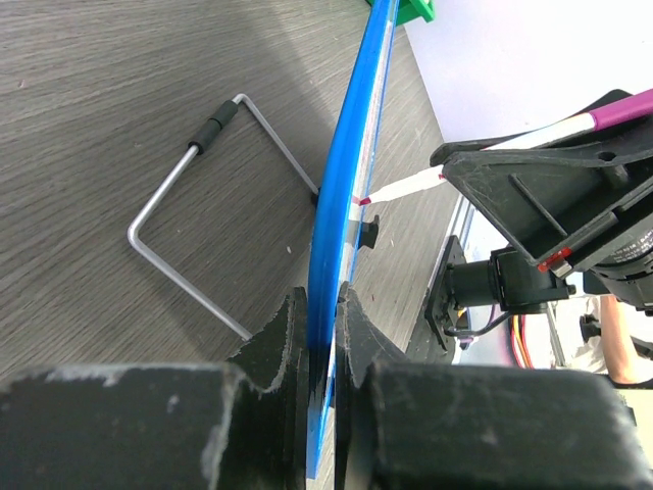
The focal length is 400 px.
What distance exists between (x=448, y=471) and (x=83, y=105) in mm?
220

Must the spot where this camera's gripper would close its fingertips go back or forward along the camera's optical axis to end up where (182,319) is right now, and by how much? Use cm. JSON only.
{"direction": "forward", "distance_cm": 6.5}

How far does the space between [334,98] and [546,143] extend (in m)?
0.241

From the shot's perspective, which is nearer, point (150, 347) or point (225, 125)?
point (150, 347)

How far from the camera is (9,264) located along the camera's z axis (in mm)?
155

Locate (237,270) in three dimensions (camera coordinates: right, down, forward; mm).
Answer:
(-57, 14, 253)

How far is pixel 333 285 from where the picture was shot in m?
0.109

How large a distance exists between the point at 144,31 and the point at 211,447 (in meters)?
0.259

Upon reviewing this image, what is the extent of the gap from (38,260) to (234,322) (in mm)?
108

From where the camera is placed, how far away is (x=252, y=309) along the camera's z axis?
25.8 centimetres

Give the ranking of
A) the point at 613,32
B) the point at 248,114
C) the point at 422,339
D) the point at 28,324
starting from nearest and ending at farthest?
the point at 28,324 < the point at 248,114 < the point at 422,339 < the point at 613,32

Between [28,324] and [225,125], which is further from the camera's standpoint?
[225,125]

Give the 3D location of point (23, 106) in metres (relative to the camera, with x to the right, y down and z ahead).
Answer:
(-0.130, -0.060, 0.169)

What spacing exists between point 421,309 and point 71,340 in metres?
0.400

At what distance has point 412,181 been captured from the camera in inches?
8.54

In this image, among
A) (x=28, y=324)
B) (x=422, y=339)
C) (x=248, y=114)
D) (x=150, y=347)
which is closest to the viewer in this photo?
(x=28, y=324)

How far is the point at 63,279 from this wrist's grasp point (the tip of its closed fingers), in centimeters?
11.1

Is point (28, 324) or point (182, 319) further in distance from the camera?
point (182, 319)

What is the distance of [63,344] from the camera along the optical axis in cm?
16.5

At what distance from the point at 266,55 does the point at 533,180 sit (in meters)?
0.226

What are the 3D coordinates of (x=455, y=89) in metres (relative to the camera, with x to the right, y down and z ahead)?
(0.222, -0.274, 0.691)

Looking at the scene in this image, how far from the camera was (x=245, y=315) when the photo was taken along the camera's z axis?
0.827 ft

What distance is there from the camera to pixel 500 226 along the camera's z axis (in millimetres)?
226

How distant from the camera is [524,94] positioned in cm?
65.9

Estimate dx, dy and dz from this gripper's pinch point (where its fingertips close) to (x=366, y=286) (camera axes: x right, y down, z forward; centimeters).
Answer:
(4.2, 2.0, 24.7)

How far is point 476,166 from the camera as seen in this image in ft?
0.677

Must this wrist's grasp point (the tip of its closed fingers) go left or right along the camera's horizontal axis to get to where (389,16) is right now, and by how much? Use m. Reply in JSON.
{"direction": "right", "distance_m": 0.027}
